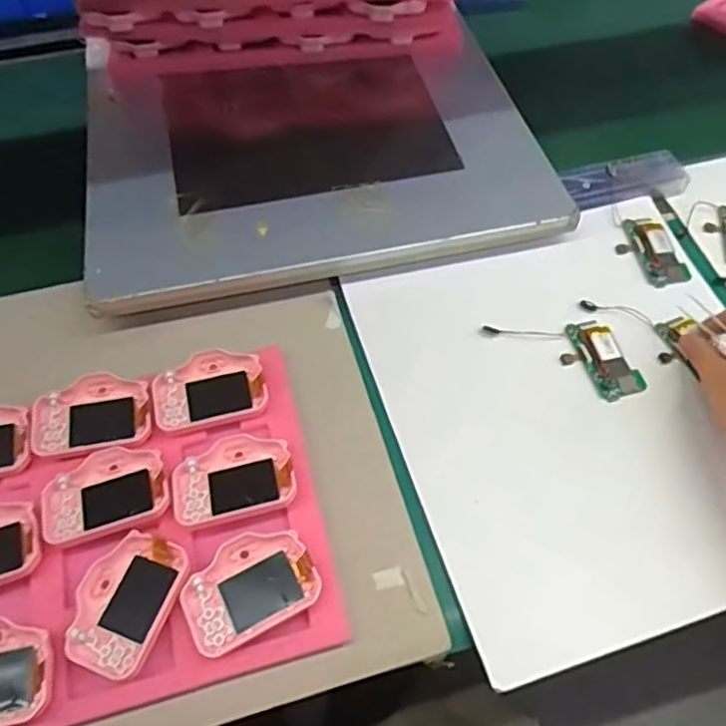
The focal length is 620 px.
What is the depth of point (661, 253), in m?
0.558
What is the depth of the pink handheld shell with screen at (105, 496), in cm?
43.8
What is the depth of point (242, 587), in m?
0.400
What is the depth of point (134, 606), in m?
0.395
